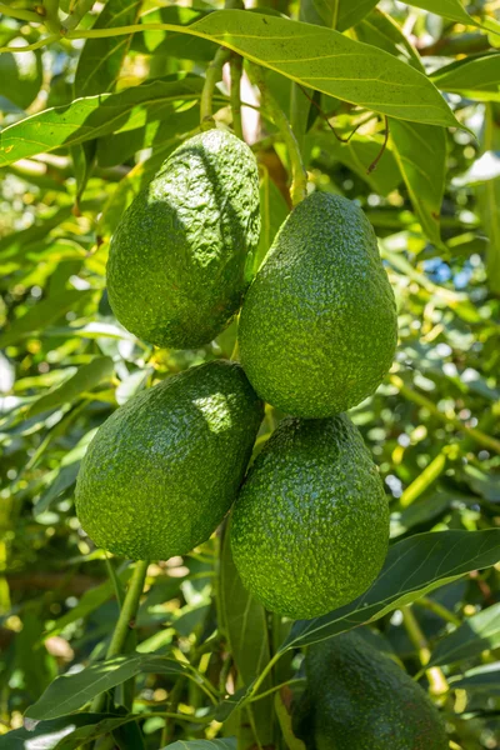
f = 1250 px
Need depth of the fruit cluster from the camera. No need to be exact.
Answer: approximately 591 mm
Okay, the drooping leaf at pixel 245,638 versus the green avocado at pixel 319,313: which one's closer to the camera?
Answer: the green avocado
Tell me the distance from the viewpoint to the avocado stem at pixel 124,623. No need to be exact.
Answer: approximately 663 mm
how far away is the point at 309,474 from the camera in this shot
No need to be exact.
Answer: approximately 559 mm
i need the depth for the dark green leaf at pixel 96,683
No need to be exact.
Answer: approximately 592 mm
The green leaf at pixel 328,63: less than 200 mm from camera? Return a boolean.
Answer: false
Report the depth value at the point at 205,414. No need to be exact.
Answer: approximately 579 mm
